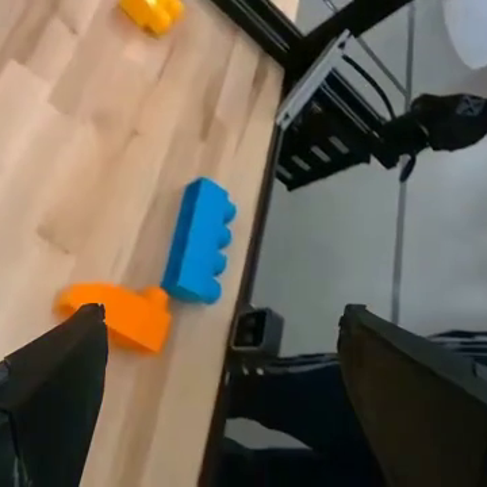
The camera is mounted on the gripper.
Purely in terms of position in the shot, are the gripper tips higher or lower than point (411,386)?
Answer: Higher.
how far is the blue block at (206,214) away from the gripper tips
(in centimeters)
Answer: Approximately 35.4 centimetres.
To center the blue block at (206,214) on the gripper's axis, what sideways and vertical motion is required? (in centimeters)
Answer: Right by 1.1 centimetres and down by 6.8 centimetres.
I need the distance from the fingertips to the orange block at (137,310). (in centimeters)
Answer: Approximately 27.7 centimetres.
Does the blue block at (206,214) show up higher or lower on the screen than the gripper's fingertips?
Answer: Higher.
